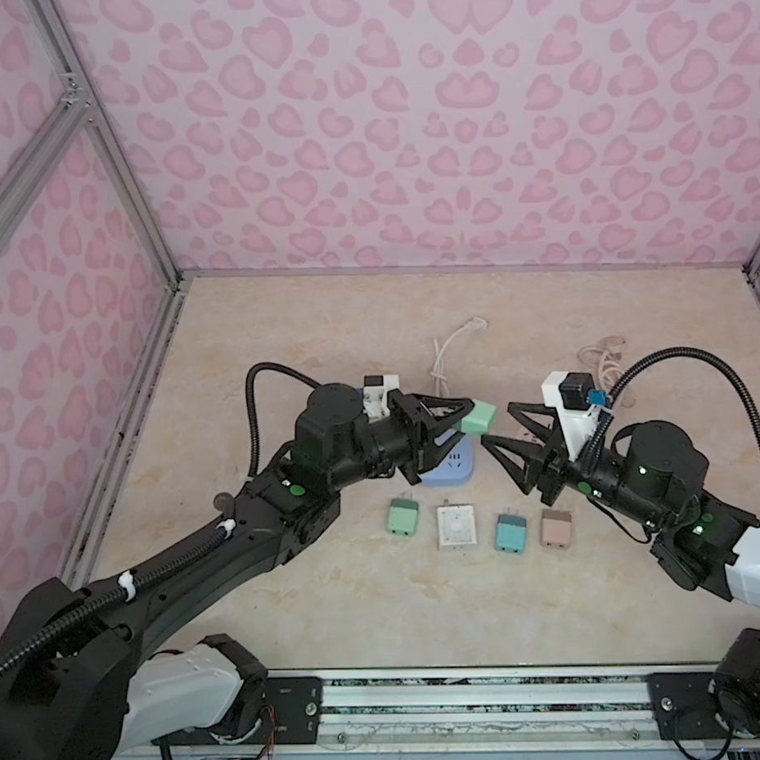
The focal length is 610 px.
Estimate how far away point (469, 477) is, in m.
0.939
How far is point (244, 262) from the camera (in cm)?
125.0
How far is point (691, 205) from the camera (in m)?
1.153
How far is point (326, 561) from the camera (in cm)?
87.2
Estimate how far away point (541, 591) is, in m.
0.846
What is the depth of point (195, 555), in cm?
49.8
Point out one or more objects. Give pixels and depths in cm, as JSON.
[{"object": "teal plug adapter", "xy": [510, 535], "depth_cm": 87.2}, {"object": "white plug adapter", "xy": [458, 528], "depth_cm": 87.1}]
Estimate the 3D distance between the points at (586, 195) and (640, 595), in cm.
67.8
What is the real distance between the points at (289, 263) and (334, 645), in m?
0.727
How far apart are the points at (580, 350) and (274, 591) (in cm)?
63.2
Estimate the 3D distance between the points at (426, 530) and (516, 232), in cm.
59.6
